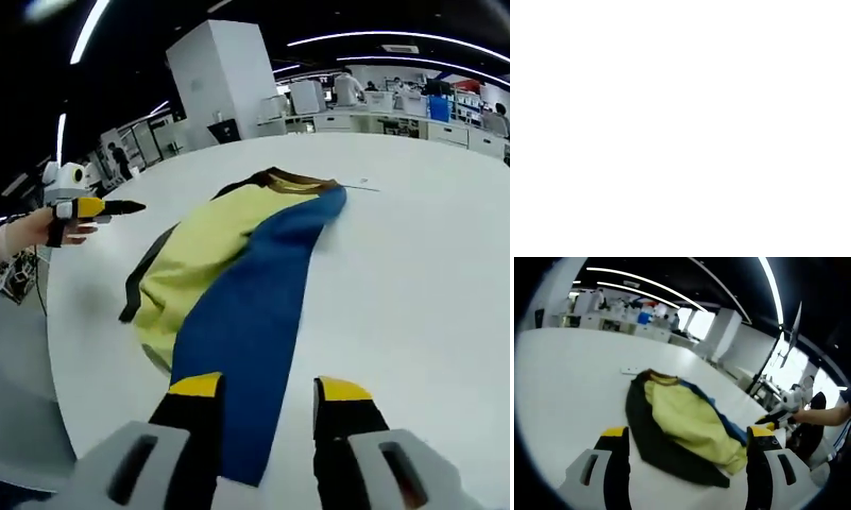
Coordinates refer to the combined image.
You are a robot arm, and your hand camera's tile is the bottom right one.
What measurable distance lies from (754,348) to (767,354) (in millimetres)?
581

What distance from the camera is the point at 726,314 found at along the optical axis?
371.0 centimetres

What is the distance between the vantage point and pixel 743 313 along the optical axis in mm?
3274

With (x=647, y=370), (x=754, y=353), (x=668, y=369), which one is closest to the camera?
(x=647, y=370)

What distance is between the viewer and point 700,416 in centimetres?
29.2

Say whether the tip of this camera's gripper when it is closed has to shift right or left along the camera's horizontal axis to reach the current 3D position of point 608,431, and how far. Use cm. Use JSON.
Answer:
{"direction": "left", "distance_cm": 7.2}

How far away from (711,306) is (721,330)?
61.67 inches

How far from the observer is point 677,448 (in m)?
0.178

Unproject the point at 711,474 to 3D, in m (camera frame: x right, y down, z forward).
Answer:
(0.046, 0.172, 0.150)

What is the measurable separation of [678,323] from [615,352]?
4480mm

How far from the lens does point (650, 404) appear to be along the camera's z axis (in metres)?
0.246

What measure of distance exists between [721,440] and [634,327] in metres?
2.310

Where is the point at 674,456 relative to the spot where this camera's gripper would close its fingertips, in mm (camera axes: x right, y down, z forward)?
(-19, 81, 37)

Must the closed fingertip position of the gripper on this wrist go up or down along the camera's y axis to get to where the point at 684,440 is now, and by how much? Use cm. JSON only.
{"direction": "down", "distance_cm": 5.8}

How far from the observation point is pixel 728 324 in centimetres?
369.0

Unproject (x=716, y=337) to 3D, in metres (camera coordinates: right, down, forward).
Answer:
(1.154, -1.695, 4.076)

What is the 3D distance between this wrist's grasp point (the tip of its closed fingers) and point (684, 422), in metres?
0.096

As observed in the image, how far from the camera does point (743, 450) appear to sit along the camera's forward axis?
22.5 centimetres

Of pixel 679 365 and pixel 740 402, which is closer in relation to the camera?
pixel 740 402

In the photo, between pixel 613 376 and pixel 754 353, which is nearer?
pixel 613 376

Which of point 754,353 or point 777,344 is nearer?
point 777,344

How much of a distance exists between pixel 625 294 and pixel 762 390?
23.666 ft

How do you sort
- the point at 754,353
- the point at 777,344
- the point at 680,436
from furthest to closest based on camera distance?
the point at 754,353
the point at 777,344
the point at 680,436

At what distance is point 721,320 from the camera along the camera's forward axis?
3897mm

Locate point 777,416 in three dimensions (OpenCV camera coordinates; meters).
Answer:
(0.312, 0.121, 0.278)

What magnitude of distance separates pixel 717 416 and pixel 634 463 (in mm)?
225

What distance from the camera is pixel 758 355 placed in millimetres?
3692
